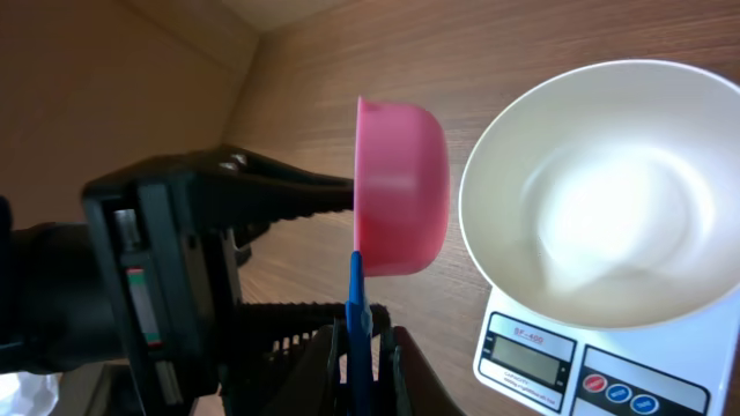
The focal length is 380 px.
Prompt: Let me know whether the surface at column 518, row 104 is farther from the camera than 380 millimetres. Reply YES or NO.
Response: NO.

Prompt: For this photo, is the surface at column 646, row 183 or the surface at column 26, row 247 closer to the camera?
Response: surface at column 26, row 247

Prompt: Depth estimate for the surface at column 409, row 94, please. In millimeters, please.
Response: 498

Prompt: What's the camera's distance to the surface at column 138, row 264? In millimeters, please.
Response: 122

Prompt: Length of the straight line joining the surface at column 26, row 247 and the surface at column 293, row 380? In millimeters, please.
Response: 135

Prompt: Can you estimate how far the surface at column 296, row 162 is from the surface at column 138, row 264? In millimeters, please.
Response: 515

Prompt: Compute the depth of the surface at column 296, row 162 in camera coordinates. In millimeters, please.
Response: 626

